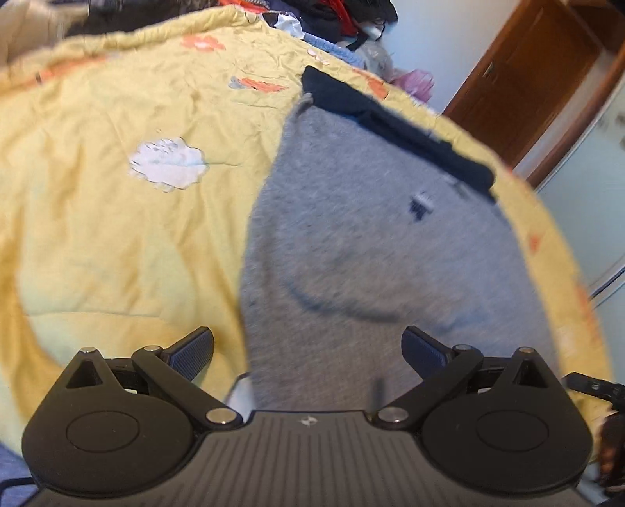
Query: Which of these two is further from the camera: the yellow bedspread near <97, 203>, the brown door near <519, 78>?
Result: the brown door
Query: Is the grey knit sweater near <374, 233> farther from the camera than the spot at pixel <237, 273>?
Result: yes
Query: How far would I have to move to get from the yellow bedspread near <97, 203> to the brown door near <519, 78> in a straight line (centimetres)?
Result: 286.5 cm
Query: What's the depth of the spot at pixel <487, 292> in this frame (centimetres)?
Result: 27.8 cm
